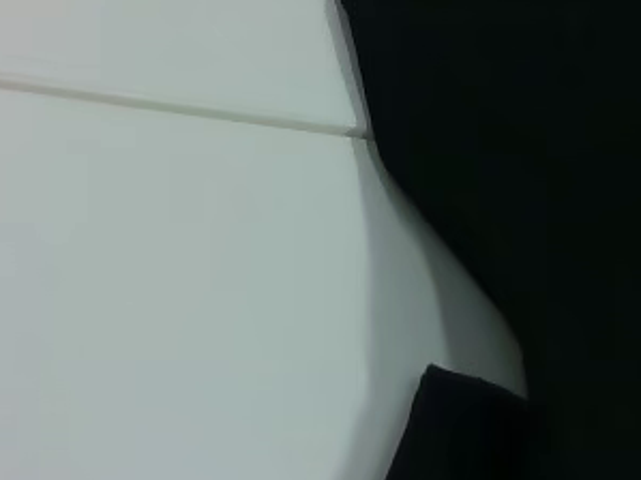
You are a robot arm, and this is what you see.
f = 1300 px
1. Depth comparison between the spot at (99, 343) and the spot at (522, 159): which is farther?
The spot at (522, 159).
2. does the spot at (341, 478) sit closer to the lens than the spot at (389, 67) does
Yes.
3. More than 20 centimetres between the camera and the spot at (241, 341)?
Yes.
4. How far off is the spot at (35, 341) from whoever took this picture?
26.5 centimetres.
